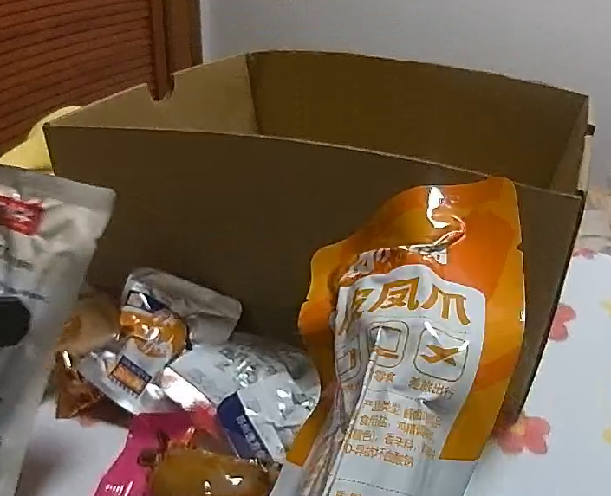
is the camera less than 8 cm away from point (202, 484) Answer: No.
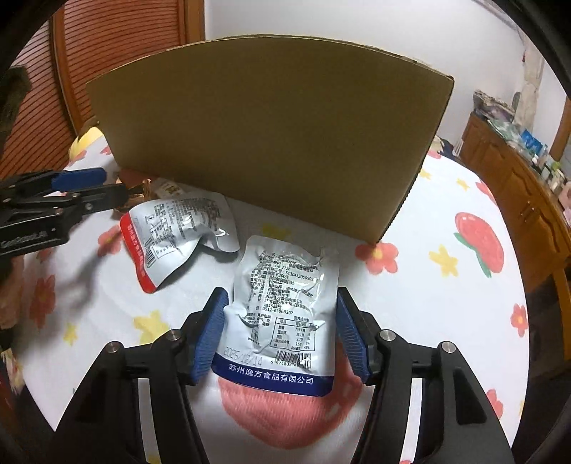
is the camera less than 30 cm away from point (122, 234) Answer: Yes.
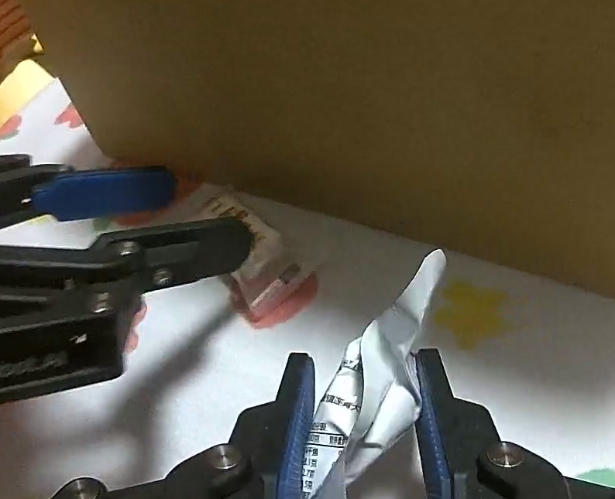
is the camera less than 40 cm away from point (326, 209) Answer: Yes.
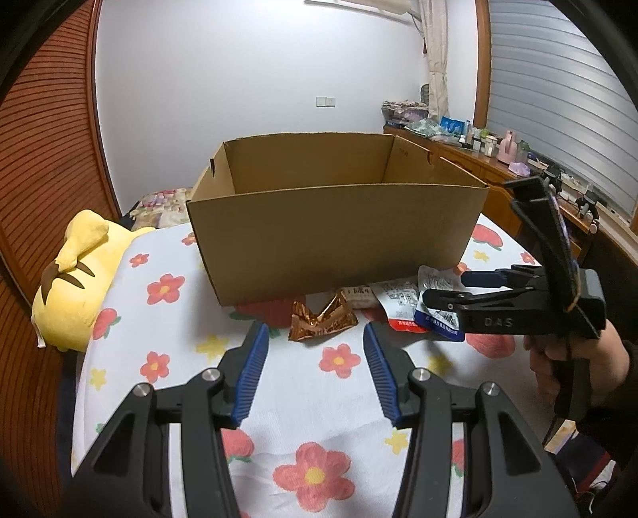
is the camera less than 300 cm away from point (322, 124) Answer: Yes.
